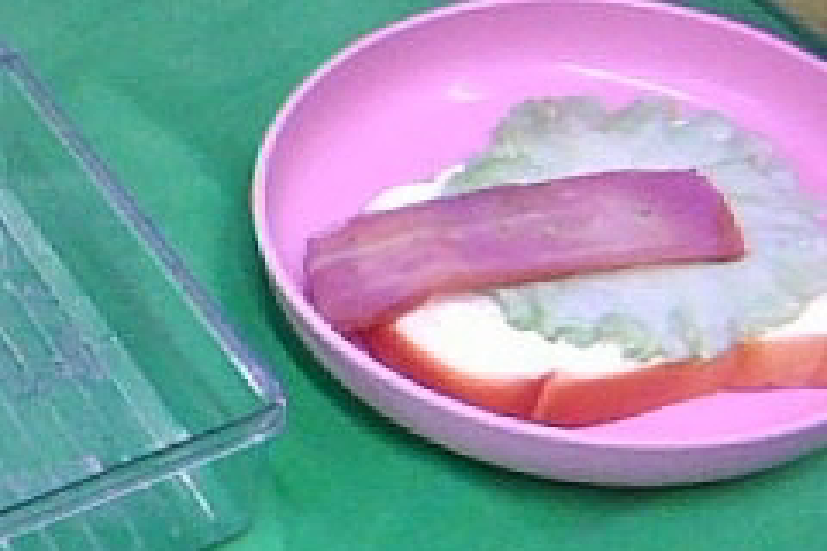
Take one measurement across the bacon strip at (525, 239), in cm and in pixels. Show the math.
Real size ≈ 12.6 cm
Endpoints: (308, 282), (724, 200)
Size in the image = √((724 - 308)² + (282 - 200)²) = 424 px
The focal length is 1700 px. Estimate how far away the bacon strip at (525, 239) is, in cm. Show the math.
Distance = focal length · real size / size in the image = 1700 · 12.6 / 424 = 50.5 cm
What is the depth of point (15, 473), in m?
0.483
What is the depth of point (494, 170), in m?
0.529
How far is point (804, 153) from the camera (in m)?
0.554
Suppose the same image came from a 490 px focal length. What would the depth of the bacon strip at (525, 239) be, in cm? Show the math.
Distance = focal length · real size / size in the image = 490 · 12.6 / 424 = 14.6 cm
